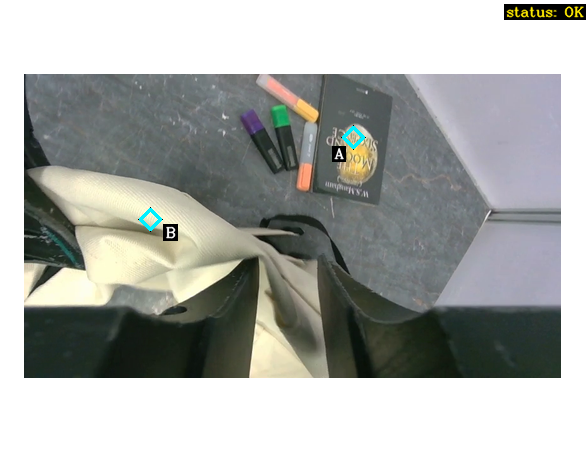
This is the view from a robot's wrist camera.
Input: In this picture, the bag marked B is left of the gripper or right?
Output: To line up with the bag marked B, the gripper must shift left.
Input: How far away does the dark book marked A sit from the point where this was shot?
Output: The range from the camera to the dark book marked A is 50.1 cm.
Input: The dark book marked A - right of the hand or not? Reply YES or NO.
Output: YES
